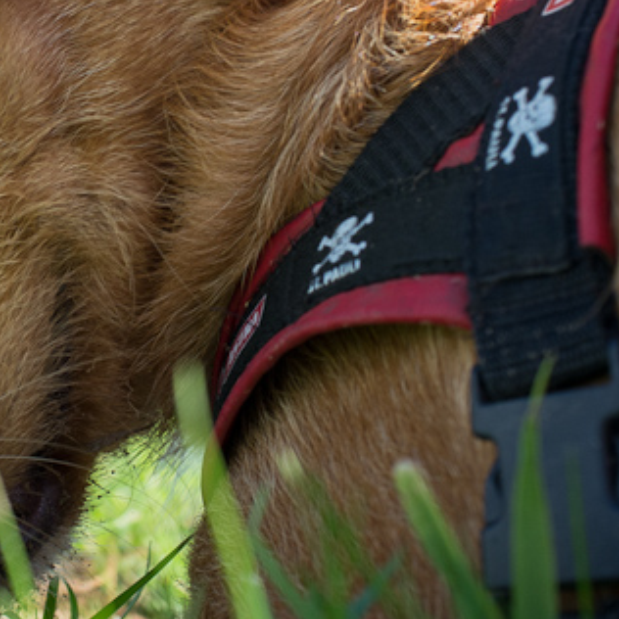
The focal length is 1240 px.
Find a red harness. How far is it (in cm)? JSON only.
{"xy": [459, 153], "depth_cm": 32.8}
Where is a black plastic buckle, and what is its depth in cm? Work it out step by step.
Position in the image: (572, 475)
Edge pixels: (561, 584), (612, 341)
Apparent size = √((612 - 561)² + (584 - 341)²) = 248 px
Physical size ≈ 5.5 cm
Depth = focal length · physical size / apparent size = 1240 · 5.5 / 248 = 27.5 cm
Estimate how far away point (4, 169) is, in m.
0.44
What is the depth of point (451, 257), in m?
0.31
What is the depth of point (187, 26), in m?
0.44
